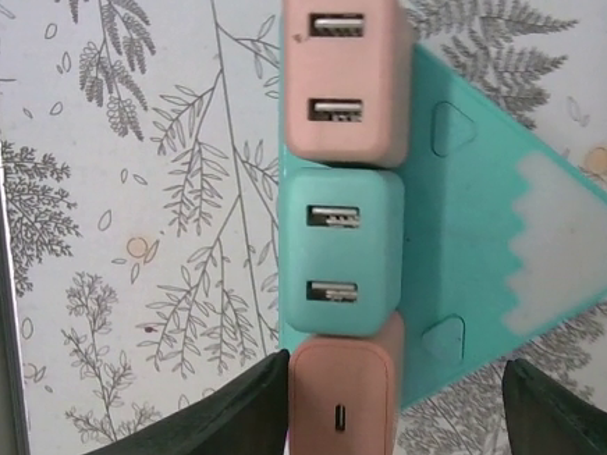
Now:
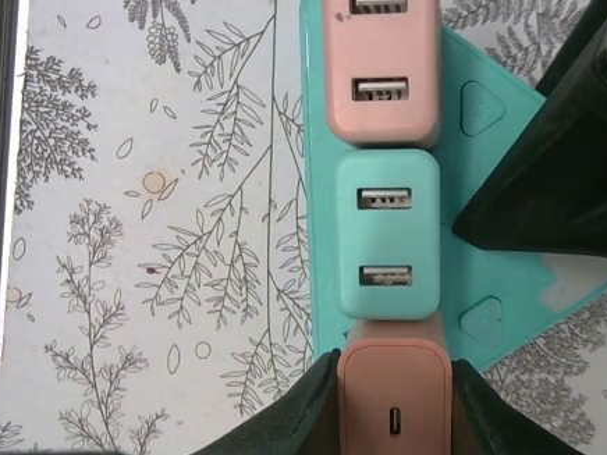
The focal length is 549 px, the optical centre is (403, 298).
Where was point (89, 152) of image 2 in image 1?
[74, 229]
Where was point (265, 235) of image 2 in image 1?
[249, 280]
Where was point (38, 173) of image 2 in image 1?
[31, 256]
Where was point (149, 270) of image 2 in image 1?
[147, 329]
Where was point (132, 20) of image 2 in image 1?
[91, 99]
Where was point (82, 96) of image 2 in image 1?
[58, 179]
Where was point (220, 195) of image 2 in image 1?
[200, 249]
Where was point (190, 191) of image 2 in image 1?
[171, 250]
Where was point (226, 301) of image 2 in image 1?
[223, 347]
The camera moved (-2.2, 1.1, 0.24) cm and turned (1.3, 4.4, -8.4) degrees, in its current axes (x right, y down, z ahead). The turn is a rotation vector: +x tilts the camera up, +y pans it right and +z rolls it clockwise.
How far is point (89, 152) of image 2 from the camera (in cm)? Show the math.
Match in image 1: (74, 229)
Lens distortion: small
Corrected for the turn = (74, 229) rotated by (-1.3, -4.4, 8.4) degrees = (29, 186)
Parallax in x = 29 - 89 = -60 px
Pixels from centre = 29 - 403 = -374 px
Depth = (focal length * move right - pixels from centre * move ahead) / parallax = (549 * (-2.2) - (-374) * 0.24) / (-60) = (-1207.8 - (-89.76)) / (-60) = -1118.04 / (-60) = 18.6 cm
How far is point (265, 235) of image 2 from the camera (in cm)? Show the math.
Match in image 1: (249, 280)
Lens distortion: small
Corrected for the turn = (249, 280) rotated by (-1.3, -4.4, 8.4) degrees = (206, 266)
Parallax in x = 206 - 265 = -59 px
Pixels from centre = 206 - 403 = -197 px
Depth = (focal length * move right - pixels from centre * move ahead) / parallax = (549 * (-2.2) - (-197) * 0.24) / (-59) = (-1207.8 - (-47.28)) / (-59) = -1160.52 / (-59) = 19.7 cm
